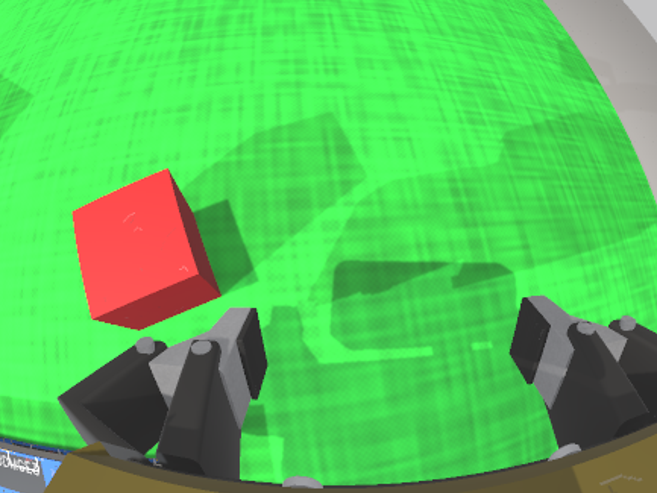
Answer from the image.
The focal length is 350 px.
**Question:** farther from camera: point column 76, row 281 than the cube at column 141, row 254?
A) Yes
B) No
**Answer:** A

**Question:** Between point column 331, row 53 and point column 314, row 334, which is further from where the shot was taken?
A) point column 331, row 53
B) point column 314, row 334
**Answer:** A

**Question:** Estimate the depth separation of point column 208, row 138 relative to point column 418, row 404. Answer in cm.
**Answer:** 2.3 cm.

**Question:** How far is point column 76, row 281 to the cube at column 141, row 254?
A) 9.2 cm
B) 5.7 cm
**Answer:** B

